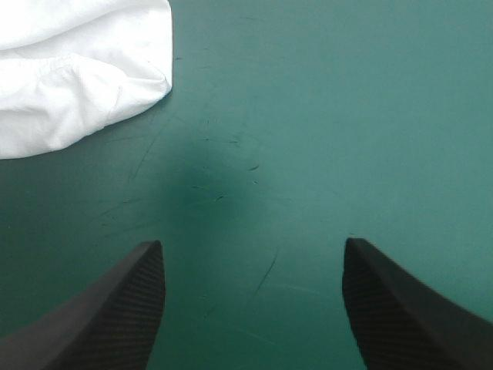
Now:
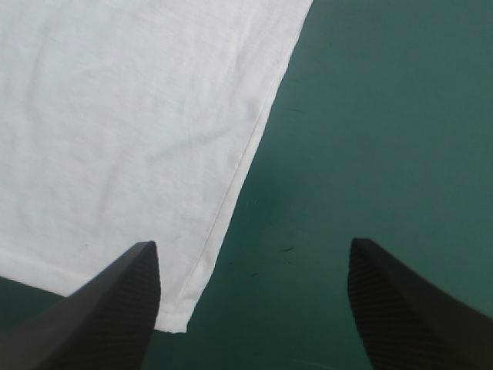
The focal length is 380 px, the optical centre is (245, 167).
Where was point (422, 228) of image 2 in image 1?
[384, 135]
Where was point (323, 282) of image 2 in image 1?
[290, 198]
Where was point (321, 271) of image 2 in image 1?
[287, 187]
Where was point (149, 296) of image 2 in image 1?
on the gripper
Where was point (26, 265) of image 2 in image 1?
out of view
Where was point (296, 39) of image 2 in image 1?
out of view
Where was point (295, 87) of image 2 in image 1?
out of view
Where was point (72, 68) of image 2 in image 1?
out of view
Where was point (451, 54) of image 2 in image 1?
out of view
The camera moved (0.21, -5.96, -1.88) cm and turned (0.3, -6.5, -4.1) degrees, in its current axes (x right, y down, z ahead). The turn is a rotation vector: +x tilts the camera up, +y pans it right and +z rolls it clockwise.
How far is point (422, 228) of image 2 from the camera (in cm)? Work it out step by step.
In image 1: (384, 135)
Lens distortion: small
Corrected for the turn = (384, 135) rotated by (-0.3, 6.5, 4.1) degrees = (437, 148)
Disparity in y = 148 − 228 = -80 px
Pixels from centre = 148 − 167 = -19 px
Depth = (focal length × move down − pixels from centre × move ahead) ÷ disparity = (380 × (-5.96) − (-19) × (-1.88)) ÷ (-80) = (-2264.8 − 35.72) ÷ (-80) = -2300.52 ÷ (-80) = 28.8 cm
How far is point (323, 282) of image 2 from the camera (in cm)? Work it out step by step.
In image 1: (290, 198)
Lens distortion: small
Corrected for the turn = (290, 198) rotated by (-0.3, 6.5, 4.1) degrees = (332, 205)
Disparity in y = 205 − 282 = -77 px
Pixels from centre = 205 − 167 = 38 px
Depth = (focal length × move down − pixels from centre × move ahead) ÷ disparity = (380 × (-5.96) − 38 × (-1.88)) ÷ (-77) = (-2264.8 − (-71.44)) ÷ (-77) = -2193.36 ÷ (-77) = 28.5 cm
